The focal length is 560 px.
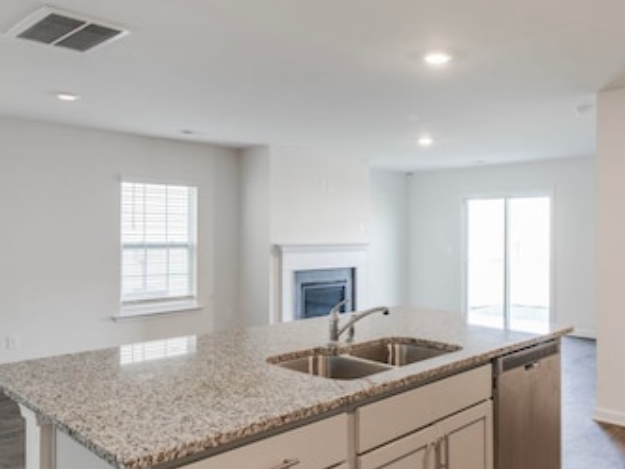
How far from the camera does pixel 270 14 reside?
2693mm

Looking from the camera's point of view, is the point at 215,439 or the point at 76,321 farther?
the point at 76,321

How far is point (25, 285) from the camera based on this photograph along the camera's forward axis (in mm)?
5591

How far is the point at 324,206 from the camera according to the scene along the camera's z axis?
23.2 ft

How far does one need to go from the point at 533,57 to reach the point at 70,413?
2928mm

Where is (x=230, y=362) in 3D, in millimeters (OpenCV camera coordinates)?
(-306, 497, 2216)

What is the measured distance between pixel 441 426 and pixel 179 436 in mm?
1082

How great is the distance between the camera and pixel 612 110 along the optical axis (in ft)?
12.5

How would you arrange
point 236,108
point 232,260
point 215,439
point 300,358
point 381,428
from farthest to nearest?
point 232,260 > point 236,108 > point 300,358 > point 381,428 > point 215,439

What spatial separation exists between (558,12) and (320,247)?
4.75 m

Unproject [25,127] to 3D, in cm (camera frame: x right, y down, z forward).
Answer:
(-264, -100, 558)

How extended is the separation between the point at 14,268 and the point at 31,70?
2400mm

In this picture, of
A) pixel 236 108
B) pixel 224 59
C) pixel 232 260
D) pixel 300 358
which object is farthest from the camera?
pixel 232 260

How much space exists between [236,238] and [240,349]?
4693mm

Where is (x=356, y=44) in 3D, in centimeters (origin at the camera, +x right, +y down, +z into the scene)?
(25, -104, 307)

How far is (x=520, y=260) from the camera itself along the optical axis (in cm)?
795

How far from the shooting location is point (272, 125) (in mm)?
5361

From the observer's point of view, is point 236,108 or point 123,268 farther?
point 123,268

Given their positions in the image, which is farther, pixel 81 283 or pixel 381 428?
pixel 81 283

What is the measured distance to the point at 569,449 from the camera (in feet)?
11.3

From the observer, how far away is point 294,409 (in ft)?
5.22

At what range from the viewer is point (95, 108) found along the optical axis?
192 inches

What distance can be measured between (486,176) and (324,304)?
327 cm
